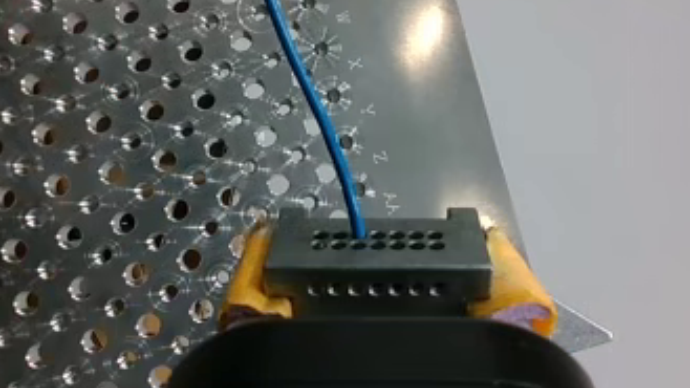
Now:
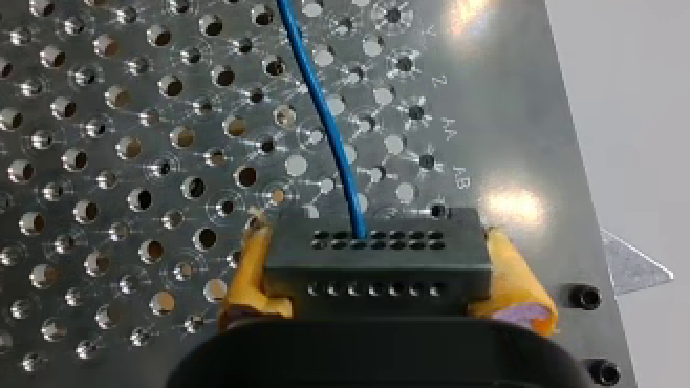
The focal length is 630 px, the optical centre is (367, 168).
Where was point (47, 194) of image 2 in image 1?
[29, 220]
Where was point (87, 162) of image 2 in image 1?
[68, 188]
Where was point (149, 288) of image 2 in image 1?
[135, 311]
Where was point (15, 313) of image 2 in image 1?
out of view
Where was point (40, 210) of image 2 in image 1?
[23, 237]
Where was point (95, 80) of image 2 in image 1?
[76, 107]
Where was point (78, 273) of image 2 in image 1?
[63, 299]
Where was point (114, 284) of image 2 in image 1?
[99, 308]
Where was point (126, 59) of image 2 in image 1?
[107, 85]
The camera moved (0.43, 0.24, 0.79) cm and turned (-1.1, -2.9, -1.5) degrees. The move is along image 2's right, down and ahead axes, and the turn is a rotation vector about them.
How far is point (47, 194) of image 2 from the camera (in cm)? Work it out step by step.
Match in image 1: (29, 220)
Lens distortion: small
Corrected for the turn = (29, 220) rotated by (1.1, 2.9, 1.5) degrees = (68, 198)
Parallax in x = 68 - 47 = 21 px
Pixels from centre = 68 - 367 = -299 px
Depth = (focal length * move right - pixels from centre * move ahead) / parallax = (630 * 0.43 - (-299) * 0.79) / 21 = (270.9 - (-236.21)) / 21 = 507.11 / 21 = 24.1 cm
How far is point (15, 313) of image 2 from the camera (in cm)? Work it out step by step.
Match in image 1: out of view, so can't triangulate
Depth by eye ≈ 23.4 cm
